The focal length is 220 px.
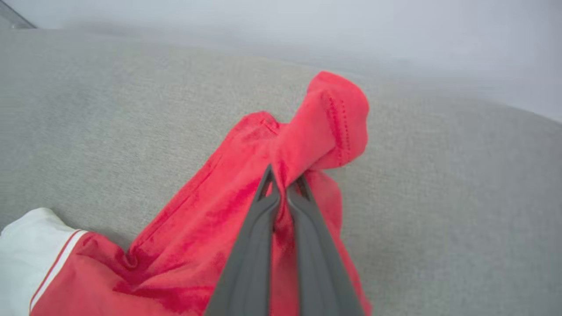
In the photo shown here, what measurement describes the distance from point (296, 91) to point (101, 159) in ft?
0.829

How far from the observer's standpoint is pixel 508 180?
23.9 centimetres

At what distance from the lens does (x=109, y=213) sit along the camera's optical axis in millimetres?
224

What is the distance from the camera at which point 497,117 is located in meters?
0.277

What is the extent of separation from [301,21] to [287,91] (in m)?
0.181

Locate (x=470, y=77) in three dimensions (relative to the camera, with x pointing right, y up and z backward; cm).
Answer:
(35.7, 14.8, -38.5)

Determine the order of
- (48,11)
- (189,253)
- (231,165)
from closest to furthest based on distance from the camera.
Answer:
(189,253) < (231,165) < (48,11)

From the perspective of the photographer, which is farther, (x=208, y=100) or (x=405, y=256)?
(x=208, y=100)

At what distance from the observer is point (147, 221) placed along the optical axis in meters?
0.220

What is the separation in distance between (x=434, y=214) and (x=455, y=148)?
0.092 metres

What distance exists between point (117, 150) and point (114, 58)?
166 millimetres

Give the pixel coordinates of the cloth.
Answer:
[324,127]

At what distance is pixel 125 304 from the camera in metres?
0.160

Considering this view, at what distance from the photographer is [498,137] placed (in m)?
0.264

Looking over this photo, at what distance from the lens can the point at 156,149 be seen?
249mm

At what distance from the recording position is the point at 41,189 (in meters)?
0.235

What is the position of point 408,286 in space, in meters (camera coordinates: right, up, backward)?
(0.123, -0.125, -0.199)

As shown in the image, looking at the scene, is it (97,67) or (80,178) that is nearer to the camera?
(80,178)
